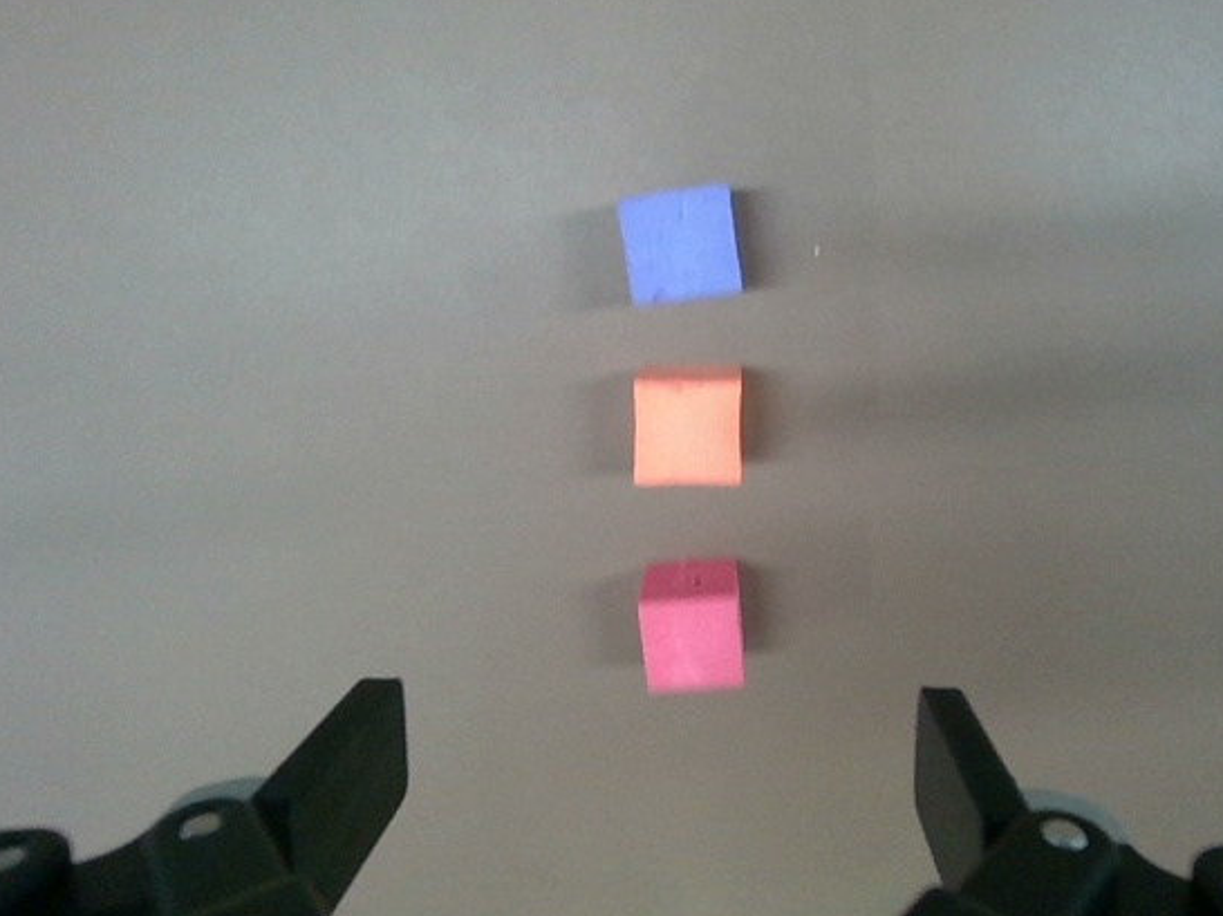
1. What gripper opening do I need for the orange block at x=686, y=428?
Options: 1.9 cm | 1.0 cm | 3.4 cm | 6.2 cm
6.2 cm
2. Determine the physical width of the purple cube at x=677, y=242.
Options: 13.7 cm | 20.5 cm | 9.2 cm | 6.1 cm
6.1 cm
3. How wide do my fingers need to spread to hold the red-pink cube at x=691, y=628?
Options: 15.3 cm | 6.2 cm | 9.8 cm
6.2 cm
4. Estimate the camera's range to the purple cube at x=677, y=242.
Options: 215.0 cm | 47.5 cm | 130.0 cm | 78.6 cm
47.5 cm
